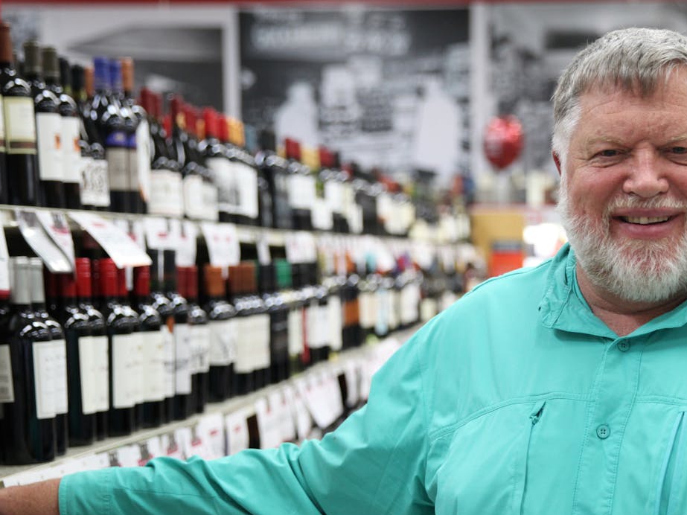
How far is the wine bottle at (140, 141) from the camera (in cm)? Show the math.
Endpoints: (129, 57), (148, 207)
Actual span ≈ 34.1 cm
Span in the image = √((148 - 129)² + (207 - 57)²) = 151 px
Focal length ≈ 1030 px
Distance from the camera = focal length × actual span / span in the image = 1030 × 34.1 / 151 = 232.6 cm
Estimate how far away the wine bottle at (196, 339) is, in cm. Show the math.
Endpoints: (188, 266), (203, 411)
Actual span ≈ 35.4 cm
Span in the image = √((203 - 188)² + (411 - 266)²) = 146 px
Distance from the camera = focal length × actual span / span in the image = 1030 × 35.4 / 146 = 249.7 cm
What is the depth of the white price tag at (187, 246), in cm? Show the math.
Endpoints: (188, 220), (184, 267)
Actual span ≈ 11.3 cm
Span in the image = √((188 - 184)² + (267 - 220)²) = 47 px
Distance from the camera = focal length × actual span / span in the image = 1030 × 11.3 / 47 = 247.6 cm
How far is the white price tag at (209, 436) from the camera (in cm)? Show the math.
Endpoints: (209, 413), (209, 459)
Actual span ≈ 11.1 cm
Span in the image = 459 - 413 = 46 px
Distance from the camera = focal length × actual span / span in the image = 1030 × 11.1 / 46 = 248.5 cm
